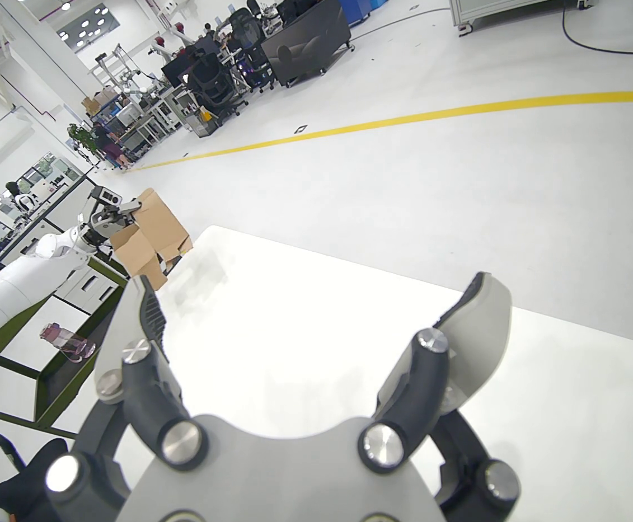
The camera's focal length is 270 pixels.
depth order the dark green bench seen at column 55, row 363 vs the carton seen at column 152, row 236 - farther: dark green bench
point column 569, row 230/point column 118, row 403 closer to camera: point column 118, row 403
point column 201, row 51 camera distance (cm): 307.0
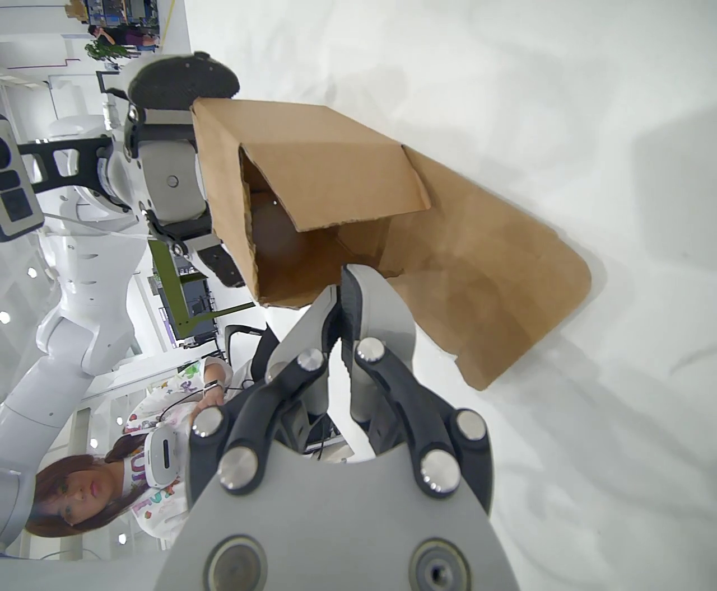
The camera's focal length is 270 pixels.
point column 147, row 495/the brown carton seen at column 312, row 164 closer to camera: brown carton seen at column 312, row 164
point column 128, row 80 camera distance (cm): 12.4
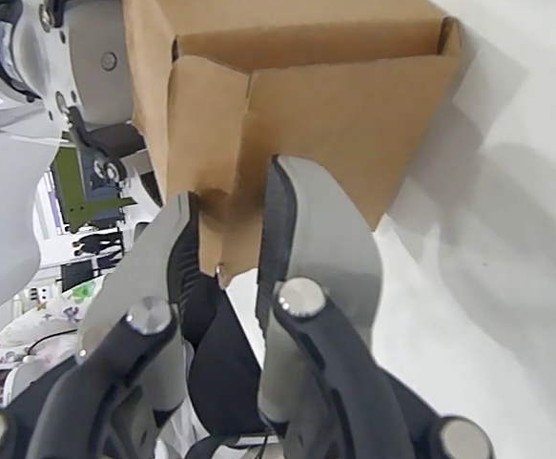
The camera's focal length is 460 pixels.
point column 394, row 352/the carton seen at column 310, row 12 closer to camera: carton seen at column 310, row 12
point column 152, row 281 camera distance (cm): 9.7
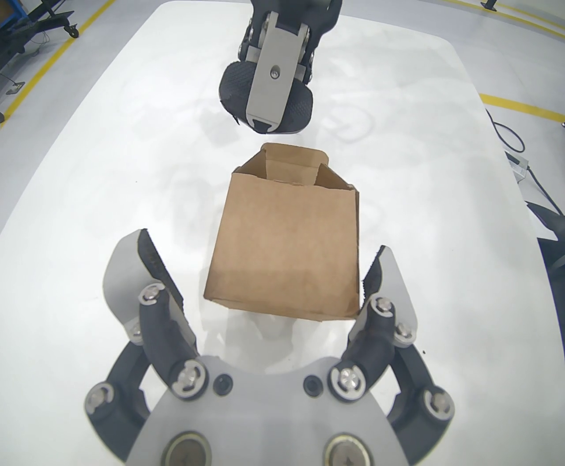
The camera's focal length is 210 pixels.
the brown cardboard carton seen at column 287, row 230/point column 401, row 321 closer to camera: point column 401, row 321
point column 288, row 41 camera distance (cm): 10.0
